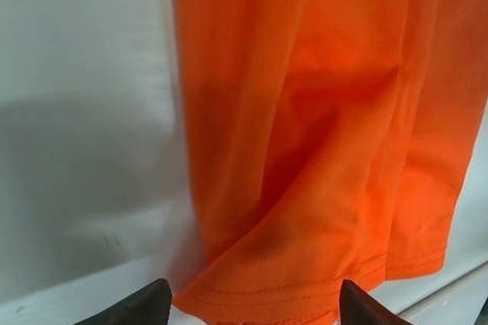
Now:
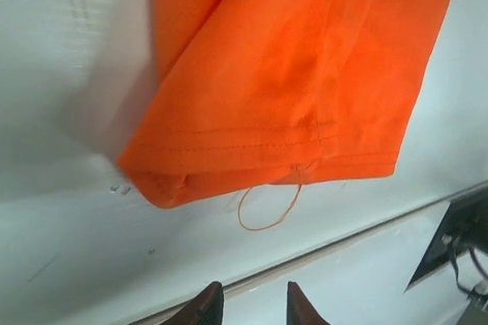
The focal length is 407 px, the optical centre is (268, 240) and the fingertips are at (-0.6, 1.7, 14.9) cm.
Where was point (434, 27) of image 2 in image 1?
[471, 137]
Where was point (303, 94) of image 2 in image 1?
[347, 248]
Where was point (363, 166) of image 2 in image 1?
[412, 267]
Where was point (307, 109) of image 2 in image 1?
[352, 257]
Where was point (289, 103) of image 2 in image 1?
[334, 258]
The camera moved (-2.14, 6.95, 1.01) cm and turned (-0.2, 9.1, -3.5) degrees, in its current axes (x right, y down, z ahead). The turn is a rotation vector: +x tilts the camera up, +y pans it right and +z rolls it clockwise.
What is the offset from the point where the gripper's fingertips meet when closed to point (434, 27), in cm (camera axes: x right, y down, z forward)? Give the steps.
In image 1: (471, 137)
Lens distortion: small
Corrected for the turn = (471, 137) rotated by (0.2, -9.1, 3.5) degrees = (401, 152)
Shift in y = 152 − 27 = 125 px
Pixels from centre = 152 − 240 = -88 px
Depth = (focal length × move down − pixels from centre × move ahead) / shift = (407 × 6.95 − (-88) × 1.01) / 125 = (2828.65 − (-88.88)) / 125 = 2917.53 / 125 = 23.3 cm
Right of the camera ≈ 9.7 cm
Down from the camera ≈ -12.3 cm
Offset = (right, down, depth) − fingertips = (9.7, -12.3, 23.3) − (-0.6, 1.7, 14.9) = (10.3, -14.0, 8.4) cm
Between the fingers? no
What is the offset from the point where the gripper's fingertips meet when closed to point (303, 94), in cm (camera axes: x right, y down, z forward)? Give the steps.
In image 1: (347, 248)
Lens distortion: small
Corrected for the turn = (347, 248) rotated by (0.2, -9.1, 3.5) degrees = (281, 249)
Shift in y = 249 − 94 = 155 px
Pixels from centre = 249 − 240 = 9 px
Depth = (focal length × move down − pixels from centre × move ahead) / shift = (407 × 6.95 − 9 × 1.01) / 155 = (2828.65 − 9.09) / 155 = 2819.56 / 155 = 18.2 cm
Right of the camera = (x − centre x) × depth / focal length = (303 − 268) × 18.2 / 407 = 1.6 cm
Down from the camera = (y − centre y) × depth / focal length = (94 − 240) × 18.2 / 407 = -6.5 cm
Offset = (right, down, depth) − fingertips = (1.6, -6.5, 18.2) − (-0.6, 1.7, 14.9) = (2.2, -8.2, 3.3) cm
Between the fingers? no
